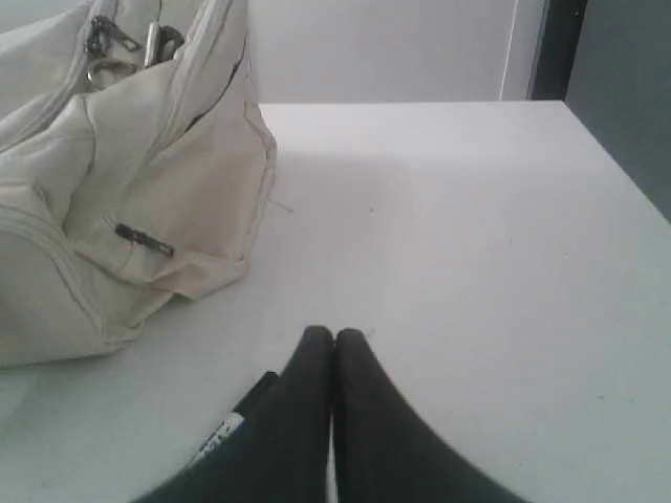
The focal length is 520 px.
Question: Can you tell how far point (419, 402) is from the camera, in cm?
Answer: 31.4 centimetres

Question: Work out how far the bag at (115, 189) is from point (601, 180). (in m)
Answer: 0.456 metres

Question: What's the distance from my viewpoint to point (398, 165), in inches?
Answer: 23.0 inches

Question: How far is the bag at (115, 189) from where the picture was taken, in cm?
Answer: 31.4 centimetres

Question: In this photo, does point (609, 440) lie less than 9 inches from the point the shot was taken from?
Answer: No

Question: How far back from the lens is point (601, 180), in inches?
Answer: 20.8 inches

